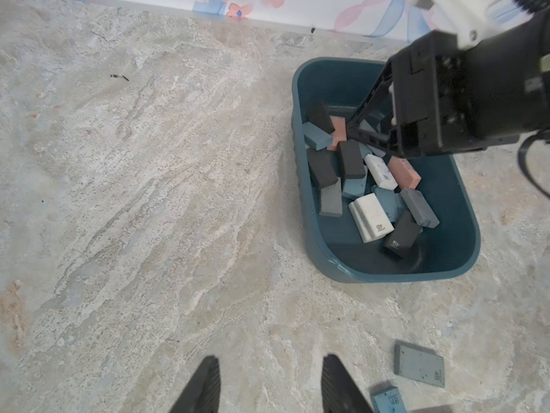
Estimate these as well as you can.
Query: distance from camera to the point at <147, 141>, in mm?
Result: 326
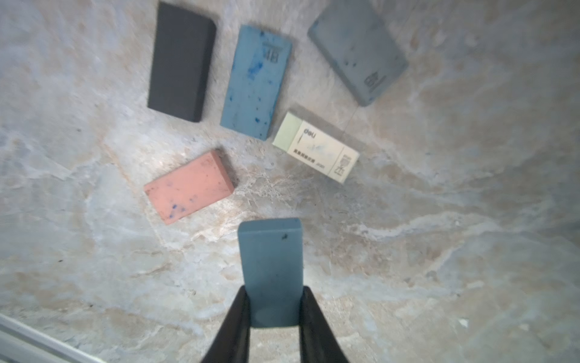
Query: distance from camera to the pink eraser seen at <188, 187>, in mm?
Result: 111
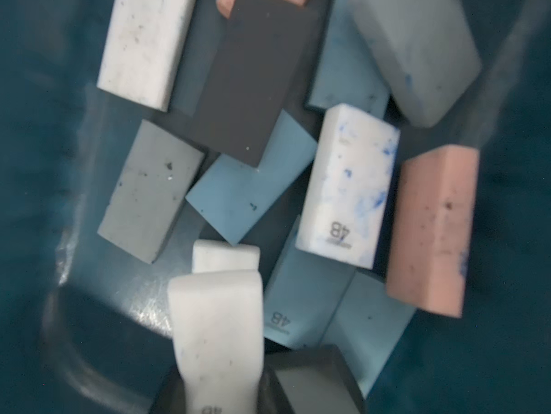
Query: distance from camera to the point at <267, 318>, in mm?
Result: 117
